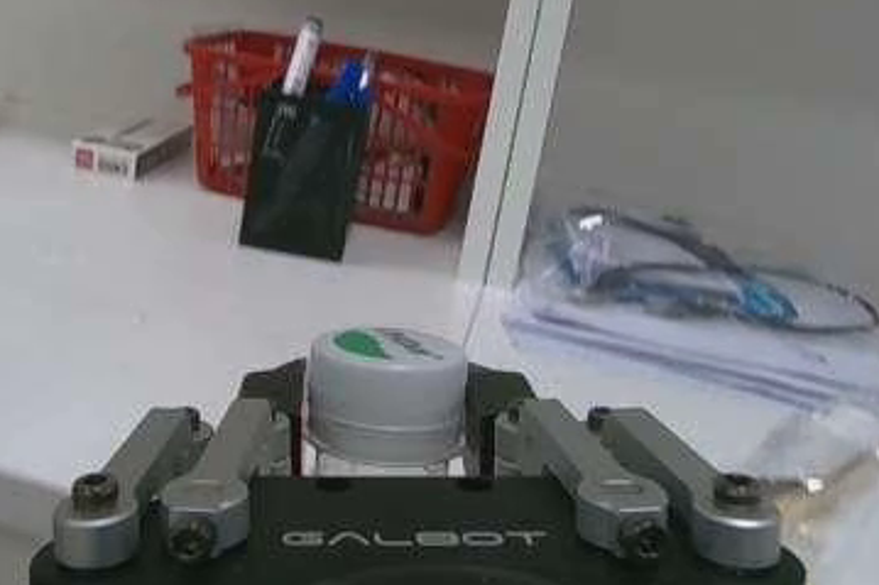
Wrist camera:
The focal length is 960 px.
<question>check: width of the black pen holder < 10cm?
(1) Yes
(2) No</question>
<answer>(1) Yes</answer>
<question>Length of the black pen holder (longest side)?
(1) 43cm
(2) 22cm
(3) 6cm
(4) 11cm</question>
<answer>(4) 11cm</answer>
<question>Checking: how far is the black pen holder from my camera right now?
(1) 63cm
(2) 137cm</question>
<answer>(1) 63cm</answer>
